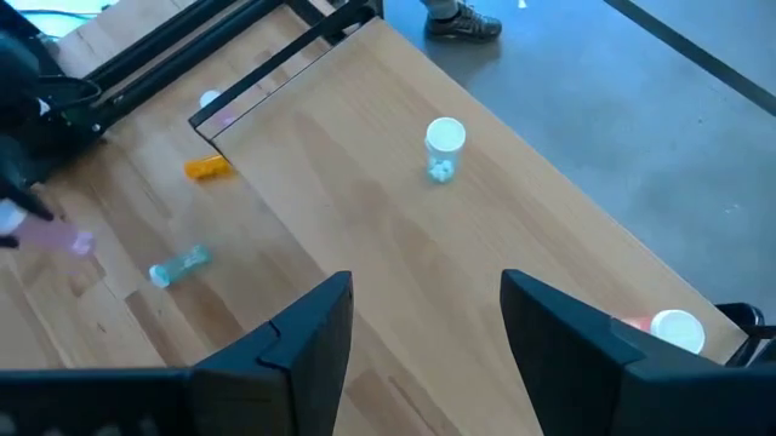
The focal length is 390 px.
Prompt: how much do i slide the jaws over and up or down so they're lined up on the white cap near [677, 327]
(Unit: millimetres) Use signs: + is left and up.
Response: -150, -81

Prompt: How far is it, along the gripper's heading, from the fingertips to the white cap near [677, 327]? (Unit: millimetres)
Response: 91

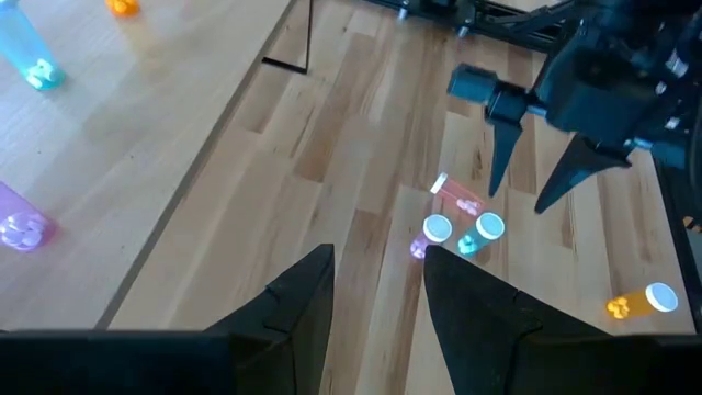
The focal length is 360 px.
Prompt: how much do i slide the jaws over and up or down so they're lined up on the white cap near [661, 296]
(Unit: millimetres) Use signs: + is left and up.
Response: -290, -150

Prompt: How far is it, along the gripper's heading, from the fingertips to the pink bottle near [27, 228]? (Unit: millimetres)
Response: 73

